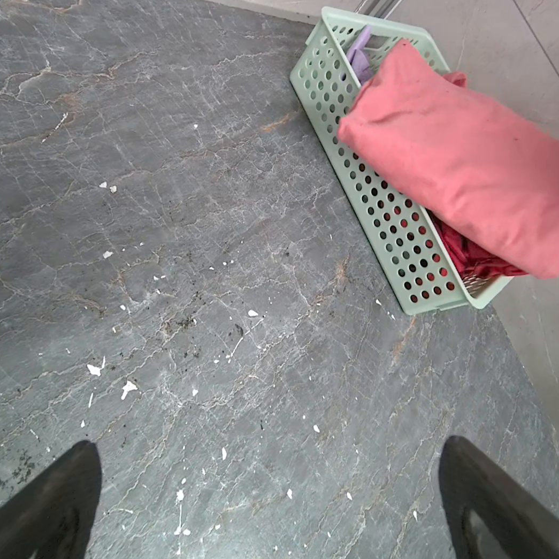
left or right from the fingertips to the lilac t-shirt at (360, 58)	Right.
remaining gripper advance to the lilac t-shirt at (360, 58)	16 inches.
